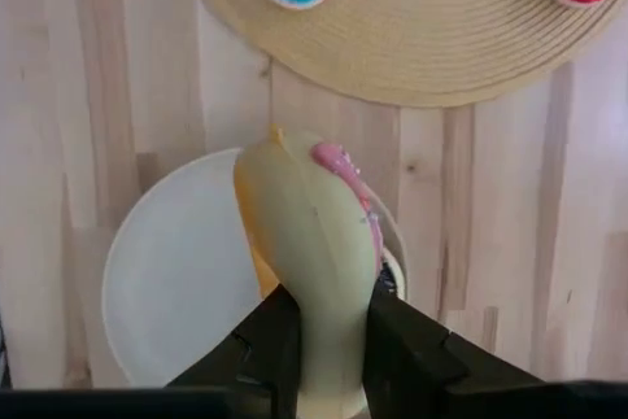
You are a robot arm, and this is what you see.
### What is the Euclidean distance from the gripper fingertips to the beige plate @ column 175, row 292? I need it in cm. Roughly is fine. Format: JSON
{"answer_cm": 20}

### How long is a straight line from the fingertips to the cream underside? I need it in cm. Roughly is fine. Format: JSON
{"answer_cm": 2}

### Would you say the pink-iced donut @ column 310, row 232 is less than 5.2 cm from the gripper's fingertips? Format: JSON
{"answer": true}

